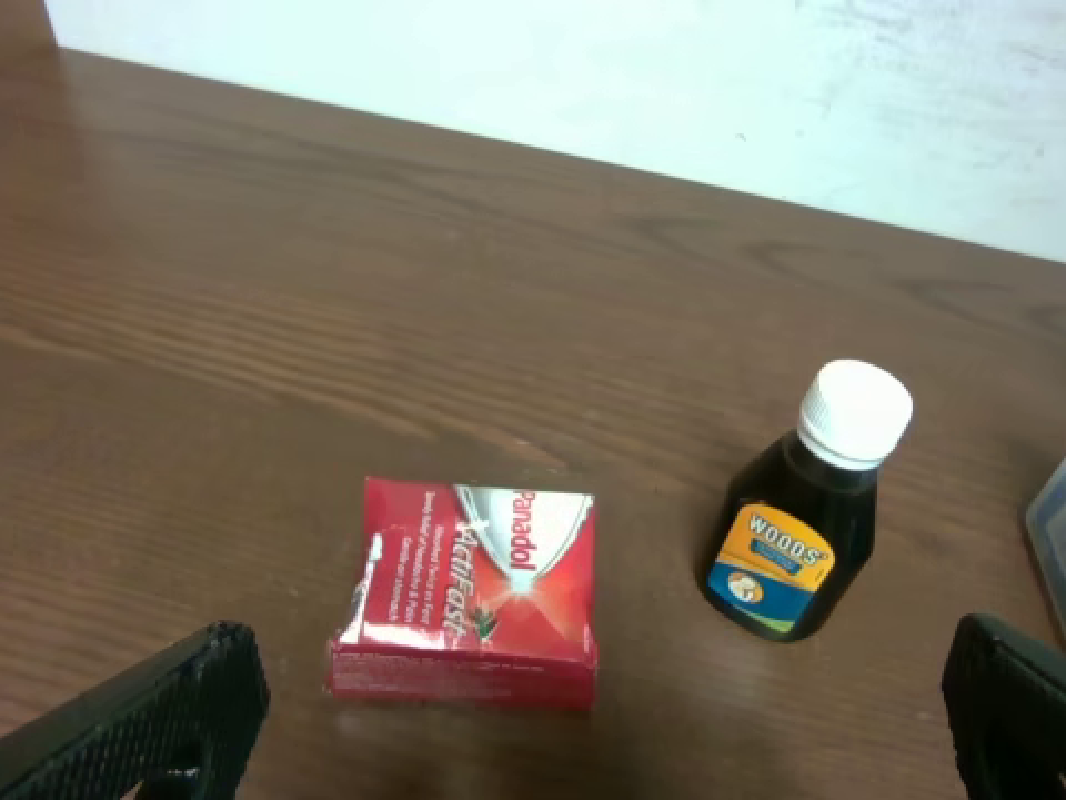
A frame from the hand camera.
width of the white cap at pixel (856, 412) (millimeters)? Something like 30 mm.
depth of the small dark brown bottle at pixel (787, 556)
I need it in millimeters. Looks like 248 mm.
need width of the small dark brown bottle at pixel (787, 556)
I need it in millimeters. 46 mm
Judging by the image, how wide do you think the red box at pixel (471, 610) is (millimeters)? Just about 77 mm.
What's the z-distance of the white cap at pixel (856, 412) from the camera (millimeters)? It's about 214 mm away.
